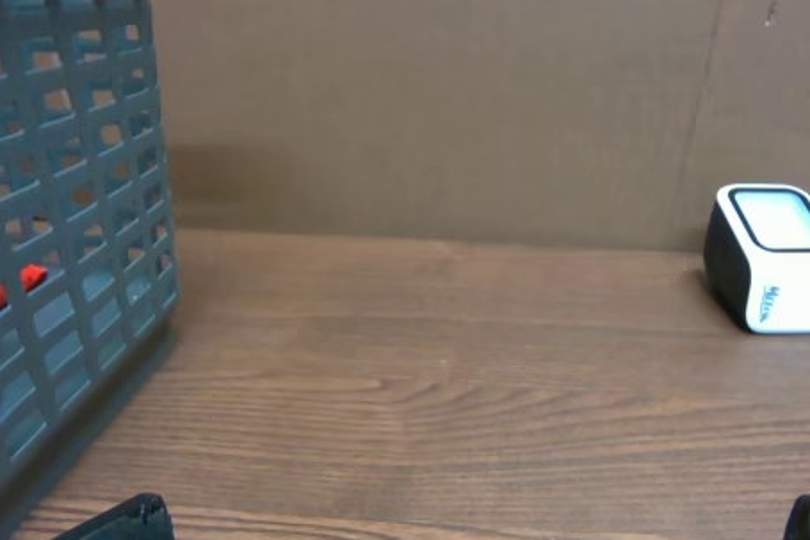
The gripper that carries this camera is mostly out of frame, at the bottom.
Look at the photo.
- the small white barcode scanner lateral position vs fingertips: 9.5 inches right
- forward gripper travel left to the small white barcode scanner: 13.7 inches
